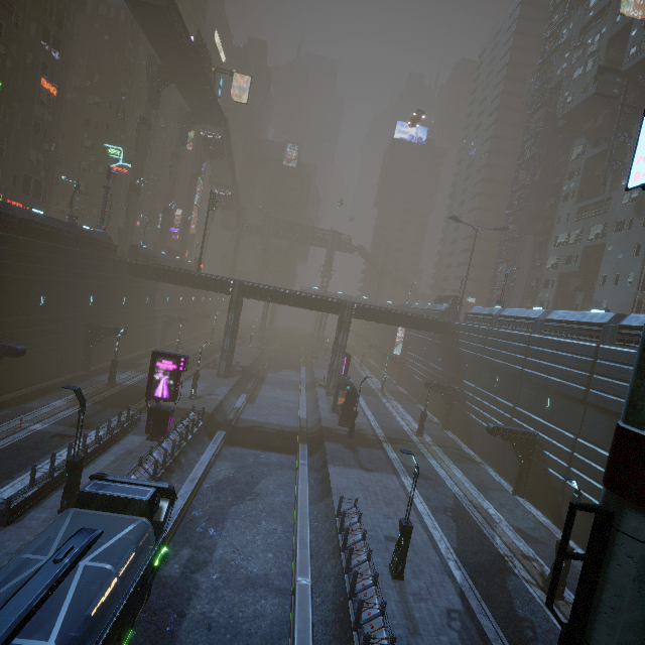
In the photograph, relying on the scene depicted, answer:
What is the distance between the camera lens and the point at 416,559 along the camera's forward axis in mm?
15562

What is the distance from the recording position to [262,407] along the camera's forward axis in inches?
1379

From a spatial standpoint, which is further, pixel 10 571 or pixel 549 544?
pixel 549 544

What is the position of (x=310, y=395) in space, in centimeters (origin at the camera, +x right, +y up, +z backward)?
(-150, -947, -4178)

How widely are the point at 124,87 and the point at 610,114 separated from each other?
6449 centimetres

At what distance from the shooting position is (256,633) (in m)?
11.9

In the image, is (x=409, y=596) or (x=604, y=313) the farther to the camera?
(x=604, y=313)

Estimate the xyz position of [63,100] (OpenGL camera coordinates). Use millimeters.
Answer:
(-30409, 26141, -37938)

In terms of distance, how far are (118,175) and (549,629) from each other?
63224 mm

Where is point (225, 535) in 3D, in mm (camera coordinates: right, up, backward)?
(-4896, -10730, -16234)

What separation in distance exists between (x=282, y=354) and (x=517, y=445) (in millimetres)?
50700

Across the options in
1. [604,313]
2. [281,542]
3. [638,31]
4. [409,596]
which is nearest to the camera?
[409,596]

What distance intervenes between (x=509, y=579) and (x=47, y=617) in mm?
18069

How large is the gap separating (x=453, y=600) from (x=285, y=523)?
870 centimetres

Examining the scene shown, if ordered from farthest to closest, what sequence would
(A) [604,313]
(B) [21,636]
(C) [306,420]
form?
(C) [306,420]
(A) [604,313]
(B) [21,636]

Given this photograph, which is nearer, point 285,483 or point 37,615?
point 37,615

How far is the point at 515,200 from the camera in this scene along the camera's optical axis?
51188 mm

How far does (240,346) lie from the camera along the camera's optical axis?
62.4 m

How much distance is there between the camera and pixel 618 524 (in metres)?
5.24

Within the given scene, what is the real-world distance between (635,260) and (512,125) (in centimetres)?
5085

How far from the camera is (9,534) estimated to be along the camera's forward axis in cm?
1278

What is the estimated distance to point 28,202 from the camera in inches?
1404

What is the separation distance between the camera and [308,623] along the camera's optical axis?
11.9 meters
